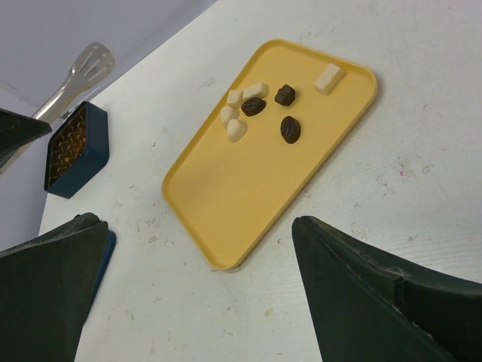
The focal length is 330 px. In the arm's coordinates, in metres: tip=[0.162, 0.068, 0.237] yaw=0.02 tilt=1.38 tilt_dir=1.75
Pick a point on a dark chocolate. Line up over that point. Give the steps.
Dark chocolate: at (289, 128)
Spot straight below the gripper: (361, 281)
Error right in the picture ≈ -0.046 m
Error up in the picture ≈ 0.190 m
Picture right, in the arm's axes = (cos(yaw), sin(yaw)) = (cos(0.02), sin(0.02)) = (1.000, 0.020)
Picture up, in the arm's axes = (-sin(yaw), cos(yaw)) = (-0.020, 1.000)
Move = error right * picture right + error up * picture up = -0.046 * (1.000, 0.020) + 0.190 * (-0.020, 1.000) = (-0.050, 0.189) m
Goal = tip + move = (0.162, 0.068) + (-0.050, 0.189) = (0.112, 0.257) m
Distance to move = sqrt((-0.050)^2 + 0.189^2) = 0.196 m
Lined up before the move (within 0.02 m)? 0.196 >= 0.02, so no
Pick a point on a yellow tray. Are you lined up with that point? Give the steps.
Yellow tray: at (233, 182)
Spot straight below the gripper: (361, 281)
Error right in the picture ≈ -0.145 m
Error up in the picture ≈ 0.150 m
Picture right, in the arm's axes = (cos(yaw), sin(yaw)) = (cos(0.02), sin(0.02)) = (1.000, 0.020)
Picture up, in the arm's axes = (-sin(yaw), cos(yaw)) = (-0.020, 1.000)
Move = error right * picture right + error up * picture up = -0.145 * (1.000, 0.020) + 0.150 * (-0.020, 1.000) = (-0.148, 0.147) m
Goal = tip + move = (0.162, 0.068) + (-0.148, 0.147) = (0.014, 0.215) m
Distance to move = sqrt((-0.148)^2 + 0.147^2) = 0.209 m
Lined up (within 0.02 m)? 0.209 >= 0.02, so no
